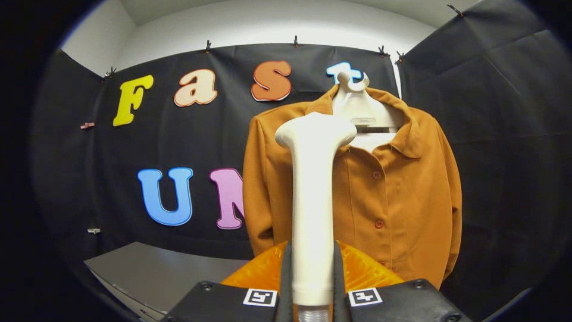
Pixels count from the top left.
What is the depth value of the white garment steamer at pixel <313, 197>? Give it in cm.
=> 13.5 cm
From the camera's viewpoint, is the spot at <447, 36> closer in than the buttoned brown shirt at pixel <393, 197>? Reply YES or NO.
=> NO
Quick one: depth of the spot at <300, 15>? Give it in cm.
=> 99.2 cm
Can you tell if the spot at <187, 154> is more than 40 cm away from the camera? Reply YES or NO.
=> YES
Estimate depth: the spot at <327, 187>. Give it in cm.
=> 14.2 cm
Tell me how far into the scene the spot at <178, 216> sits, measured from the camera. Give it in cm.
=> 77.3 cm
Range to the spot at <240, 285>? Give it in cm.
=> 7.7 cm
